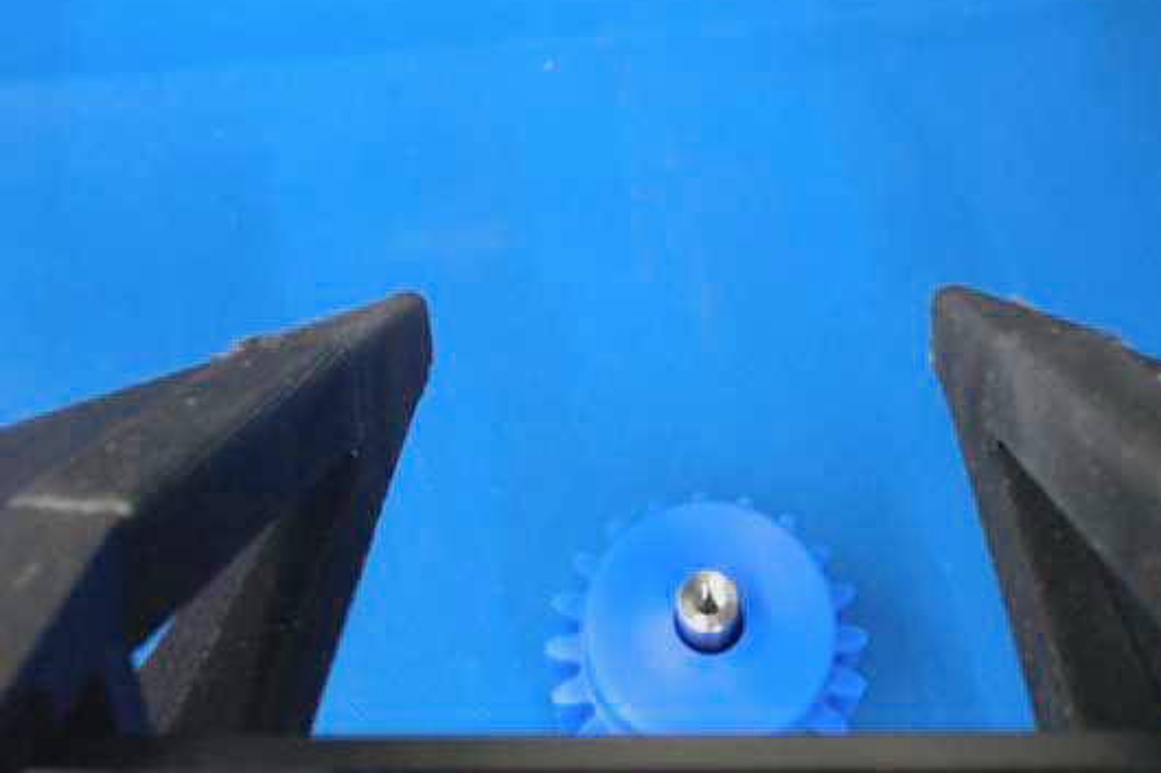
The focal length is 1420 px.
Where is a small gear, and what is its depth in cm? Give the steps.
Position in the image: (706, 620)
Endpoints: (559, 615), (844, 615)
Apparent size = 844 - 559 = 285 px
Real size ≈ 5.5 cm
Depth = focal length * real size / apparent size = 1420 * 5.5 / 285 = 27.4 cm
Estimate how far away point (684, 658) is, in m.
0.264
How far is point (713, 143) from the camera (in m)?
0.377
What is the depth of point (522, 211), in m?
0.364
